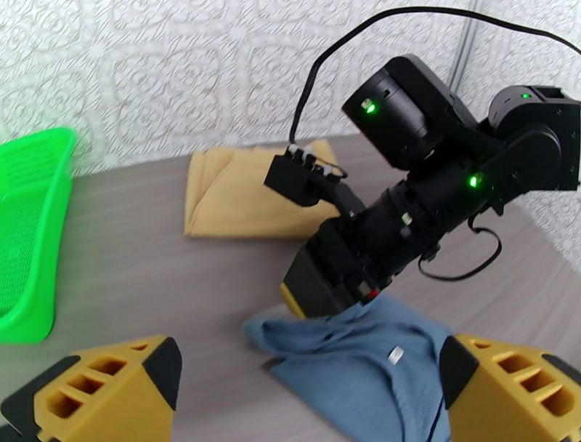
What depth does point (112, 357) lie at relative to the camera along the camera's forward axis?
0.07 meters

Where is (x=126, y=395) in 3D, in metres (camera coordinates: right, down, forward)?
(-0.045, 0.047, 0.058)

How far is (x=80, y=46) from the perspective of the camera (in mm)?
312

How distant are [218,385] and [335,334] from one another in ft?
0.44

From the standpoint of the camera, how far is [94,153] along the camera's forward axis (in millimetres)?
439

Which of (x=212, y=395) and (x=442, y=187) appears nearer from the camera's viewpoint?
(x=442, y=187)

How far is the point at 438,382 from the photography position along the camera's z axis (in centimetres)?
27.5

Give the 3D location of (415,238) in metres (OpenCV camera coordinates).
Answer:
(0.083, 0.016, 0.209)

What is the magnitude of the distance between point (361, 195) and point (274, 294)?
0.850ft

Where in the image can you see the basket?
[30,232]

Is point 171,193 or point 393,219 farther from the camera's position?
point 171,193

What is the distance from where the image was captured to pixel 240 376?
0.27 m

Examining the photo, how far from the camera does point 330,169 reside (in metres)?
0.26

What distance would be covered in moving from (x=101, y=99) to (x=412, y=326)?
0.56 metres

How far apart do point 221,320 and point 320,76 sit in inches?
19.21

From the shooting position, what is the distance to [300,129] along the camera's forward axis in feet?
2.08

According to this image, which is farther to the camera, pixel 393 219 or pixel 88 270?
pixel 88 270

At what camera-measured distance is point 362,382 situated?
0.28 metres
